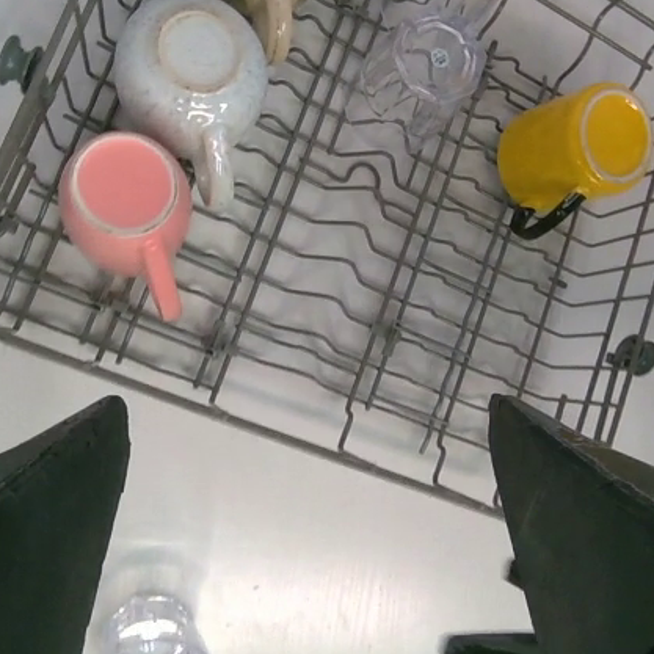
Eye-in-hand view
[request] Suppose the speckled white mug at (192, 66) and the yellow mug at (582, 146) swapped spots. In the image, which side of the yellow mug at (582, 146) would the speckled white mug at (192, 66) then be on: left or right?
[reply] Right.
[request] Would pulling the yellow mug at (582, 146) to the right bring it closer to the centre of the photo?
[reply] No.
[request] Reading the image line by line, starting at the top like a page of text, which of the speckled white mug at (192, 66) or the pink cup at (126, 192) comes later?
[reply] The pink cup.
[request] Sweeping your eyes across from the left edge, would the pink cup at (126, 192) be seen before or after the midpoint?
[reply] Before.
